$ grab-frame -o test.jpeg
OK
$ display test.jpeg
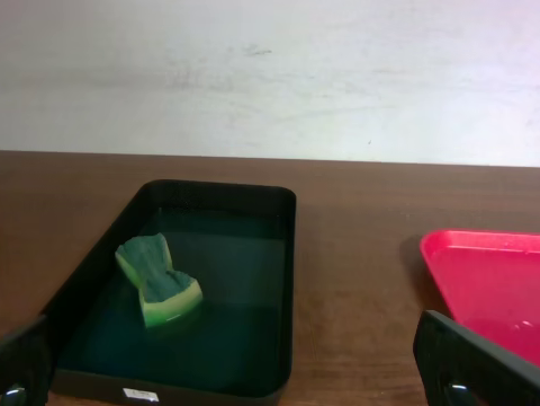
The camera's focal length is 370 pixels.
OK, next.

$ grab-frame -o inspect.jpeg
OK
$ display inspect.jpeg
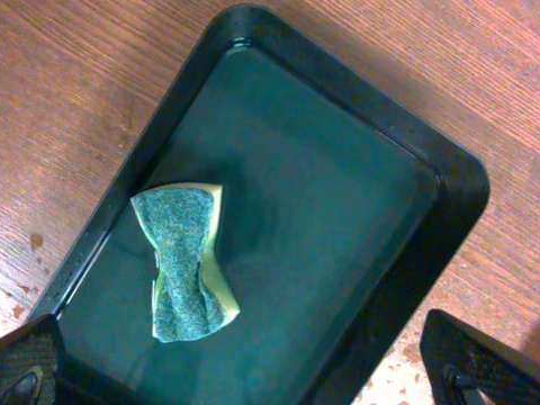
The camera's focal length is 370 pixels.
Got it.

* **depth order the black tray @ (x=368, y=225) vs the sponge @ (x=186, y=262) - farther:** black tray
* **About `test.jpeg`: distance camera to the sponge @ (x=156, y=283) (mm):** 307
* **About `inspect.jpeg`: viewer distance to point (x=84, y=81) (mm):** 225
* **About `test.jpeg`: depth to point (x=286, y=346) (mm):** 281
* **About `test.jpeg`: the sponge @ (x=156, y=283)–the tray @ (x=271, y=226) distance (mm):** 171
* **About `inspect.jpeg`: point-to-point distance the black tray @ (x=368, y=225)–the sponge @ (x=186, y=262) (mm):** 125
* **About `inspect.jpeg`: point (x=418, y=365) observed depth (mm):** 270
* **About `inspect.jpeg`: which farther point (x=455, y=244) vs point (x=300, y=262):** point (x=300, y=262)
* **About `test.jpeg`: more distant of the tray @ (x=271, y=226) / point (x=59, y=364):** tray @ (x=271, y=226)
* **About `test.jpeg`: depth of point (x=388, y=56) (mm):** 542
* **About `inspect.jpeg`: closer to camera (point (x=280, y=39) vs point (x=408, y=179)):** point (x=280, y=39)
